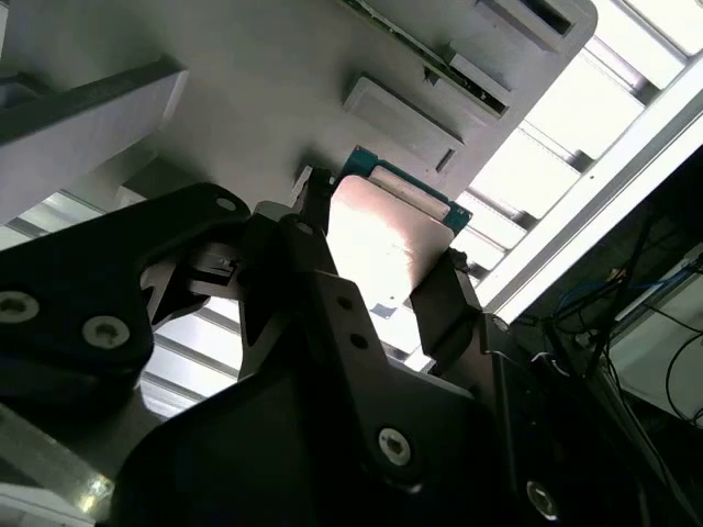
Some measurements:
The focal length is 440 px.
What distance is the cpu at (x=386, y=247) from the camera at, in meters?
0.143 meters
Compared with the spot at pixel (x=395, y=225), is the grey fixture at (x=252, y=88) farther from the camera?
yes
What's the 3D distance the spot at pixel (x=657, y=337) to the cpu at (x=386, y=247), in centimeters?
131.5 centimeters
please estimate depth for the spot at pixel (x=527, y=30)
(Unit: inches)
6.5 inches
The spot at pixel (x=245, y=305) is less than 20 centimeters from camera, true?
yes
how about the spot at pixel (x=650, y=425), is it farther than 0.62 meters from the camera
yes
